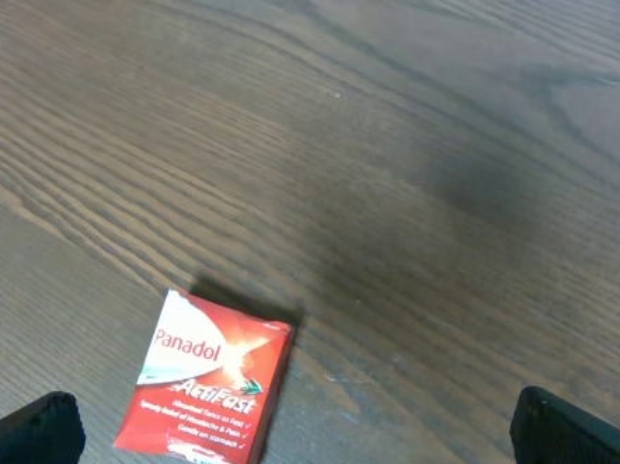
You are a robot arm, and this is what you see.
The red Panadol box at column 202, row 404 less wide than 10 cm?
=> yes
